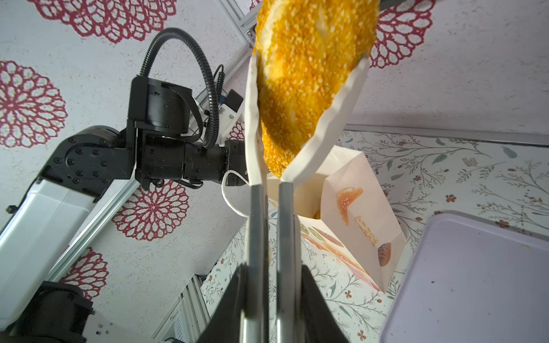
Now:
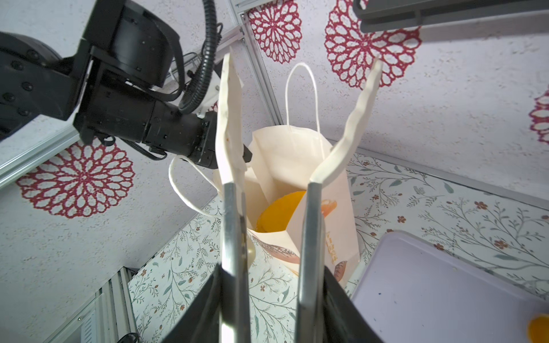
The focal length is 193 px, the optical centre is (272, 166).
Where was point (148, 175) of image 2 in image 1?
[199, 195]
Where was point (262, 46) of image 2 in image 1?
hidden
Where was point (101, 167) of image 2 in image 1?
[164, 197]
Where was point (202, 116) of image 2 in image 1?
[223, 144]
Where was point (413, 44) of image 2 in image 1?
[426, 6]
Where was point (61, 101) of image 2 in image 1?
[124, 166]
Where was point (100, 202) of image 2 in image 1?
[168, 225]
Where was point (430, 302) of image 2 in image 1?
[496, 288]
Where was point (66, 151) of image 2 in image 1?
[138, 190]
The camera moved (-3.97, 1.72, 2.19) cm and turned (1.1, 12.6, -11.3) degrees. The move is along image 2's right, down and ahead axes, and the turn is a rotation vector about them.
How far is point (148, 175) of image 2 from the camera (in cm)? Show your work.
Match in image 1: (199, 195)
Lens distortion: small
Without the rotation = (199, 195) rotated by (-1.1, -12.6, 11.3) degrees = (140, 181)
Parallax in x = 140 − 148 = -8 px, too small to triangulate
Depth ≈ 58.5 cm
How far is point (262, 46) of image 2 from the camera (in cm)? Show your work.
Match in image 1: hidden, so can't triangulate
Depth ≈ 65.2 cm
